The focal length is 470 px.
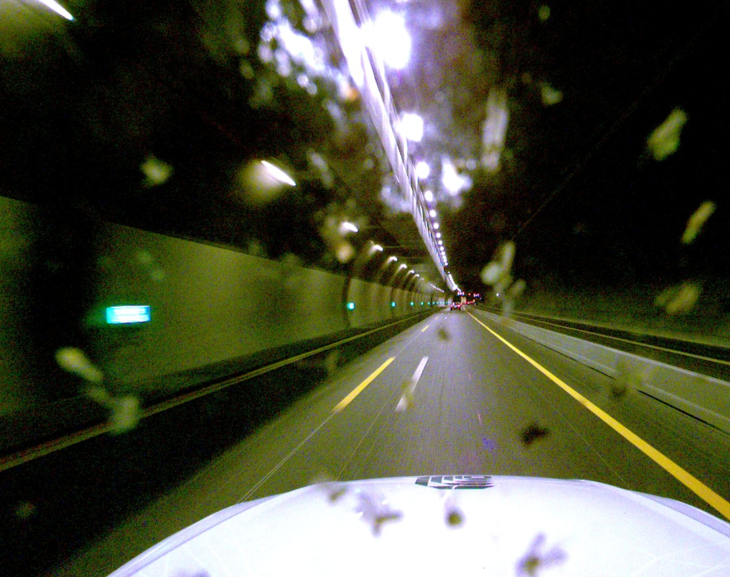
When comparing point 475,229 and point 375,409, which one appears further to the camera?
point 475,229

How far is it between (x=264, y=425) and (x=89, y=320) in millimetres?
4765

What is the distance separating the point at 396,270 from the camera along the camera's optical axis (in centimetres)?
4298

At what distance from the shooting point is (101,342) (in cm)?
940

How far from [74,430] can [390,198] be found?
12.2m

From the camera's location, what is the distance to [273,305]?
57.5 feet

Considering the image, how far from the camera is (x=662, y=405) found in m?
6.02

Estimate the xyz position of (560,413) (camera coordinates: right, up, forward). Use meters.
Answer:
(2.66, -1.68, 5.95)

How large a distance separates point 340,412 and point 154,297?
606cm

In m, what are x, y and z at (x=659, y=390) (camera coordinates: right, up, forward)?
(4.38, -1.49, 6.26)

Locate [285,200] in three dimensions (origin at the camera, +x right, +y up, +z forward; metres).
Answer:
(-2.30, 2.67, 15.20)

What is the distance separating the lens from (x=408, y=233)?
2415 centimetres

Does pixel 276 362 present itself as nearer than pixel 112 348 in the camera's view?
No

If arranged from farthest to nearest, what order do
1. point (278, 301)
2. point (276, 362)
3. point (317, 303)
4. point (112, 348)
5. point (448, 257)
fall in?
point (448, 257) > point (317, 303) > point (278, 301) > point (276, 362) > point (112, 348)

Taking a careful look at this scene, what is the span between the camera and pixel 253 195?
1323 cm

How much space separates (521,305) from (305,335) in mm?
55973

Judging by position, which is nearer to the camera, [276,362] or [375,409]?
[375,409]

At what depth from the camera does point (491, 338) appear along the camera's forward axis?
61.1 feet

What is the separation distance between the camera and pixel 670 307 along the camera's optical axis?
66.0ft

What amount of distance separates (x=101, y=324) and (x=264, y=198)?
5.81m

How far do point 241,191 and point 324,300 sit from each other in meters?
11.6

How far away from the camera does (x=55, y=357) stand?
8419 millimetres

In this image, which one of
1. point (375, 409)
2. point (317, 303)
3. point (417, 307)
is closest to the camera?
point (375, 409)
